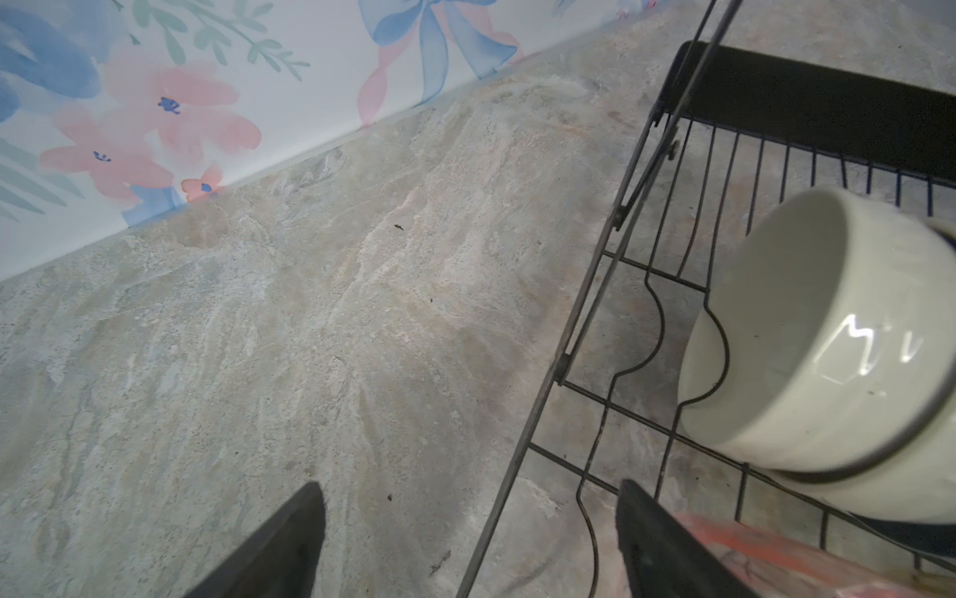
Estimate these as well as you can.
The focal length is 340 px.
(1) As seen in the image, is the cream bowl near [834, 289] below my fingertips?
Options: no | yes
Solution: no
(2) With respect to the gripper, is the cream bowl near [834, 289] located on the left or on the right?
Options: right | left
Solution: right
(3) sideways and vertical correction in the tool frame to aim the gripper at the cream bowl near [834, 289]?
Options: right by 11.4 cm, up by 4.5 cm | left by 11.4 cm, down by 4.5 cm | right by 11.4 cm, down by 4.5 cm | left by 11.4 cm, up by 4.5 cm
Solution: right by 11.4 cm, up by 4.5 cm
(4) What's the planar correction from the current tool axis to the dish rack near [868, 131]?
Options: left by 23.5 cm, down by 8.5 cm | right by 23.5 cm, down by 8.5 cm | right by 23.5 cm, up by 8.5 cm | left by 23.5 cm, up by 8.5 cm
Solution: right by 23.5 cm, up by 8.5 cm
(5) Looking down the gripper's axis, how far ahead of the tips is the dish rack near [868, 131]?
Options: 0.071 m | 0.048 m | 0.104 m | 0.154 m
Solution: 0.154 m
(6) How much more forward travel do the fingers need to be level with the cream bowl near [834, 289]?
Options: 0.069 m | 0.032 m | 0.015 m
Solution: 0.032 m
